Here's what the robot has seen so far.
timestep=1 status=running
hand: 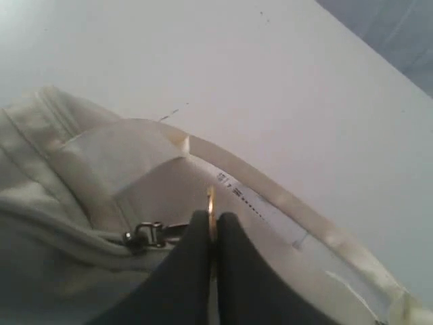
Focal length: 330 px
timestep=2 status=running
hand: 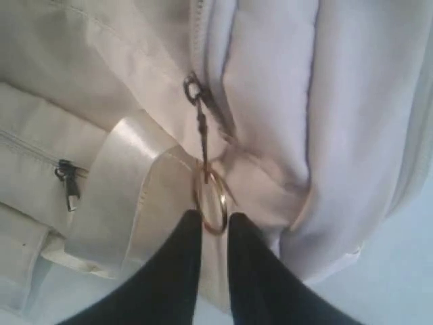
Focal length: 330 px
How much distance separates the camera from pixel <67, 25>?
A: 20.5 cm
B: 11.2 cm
A

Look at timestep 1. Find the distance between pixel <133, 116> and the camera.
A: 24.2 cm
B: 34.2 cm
B

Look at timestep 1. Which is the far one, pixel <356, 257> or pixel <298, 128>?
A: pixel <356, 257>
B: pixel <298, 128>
B

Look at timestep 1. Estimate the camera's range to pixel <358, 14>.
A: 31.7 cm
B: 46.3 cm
B

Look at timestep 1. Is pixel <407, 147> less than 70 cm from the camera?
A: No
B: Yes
B

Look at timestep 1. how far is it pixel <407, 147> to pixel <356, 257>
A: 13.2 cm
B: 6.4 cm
A

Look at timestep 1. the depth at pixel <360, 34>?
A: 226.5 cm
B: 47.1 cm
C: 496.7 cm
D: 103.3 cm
B

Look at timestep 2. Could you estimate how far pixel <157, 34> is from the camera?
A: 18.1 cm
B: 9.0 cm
A

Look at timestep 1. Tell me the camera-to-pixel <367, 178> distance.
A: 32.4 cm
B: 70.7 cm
A

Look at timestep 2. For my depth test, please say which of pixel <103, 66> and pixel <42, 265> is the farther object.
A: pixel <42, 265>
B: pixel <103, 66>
A

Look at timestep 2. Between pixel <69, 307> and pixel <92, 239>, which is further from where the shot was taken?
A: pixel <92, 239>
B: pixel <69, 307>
B

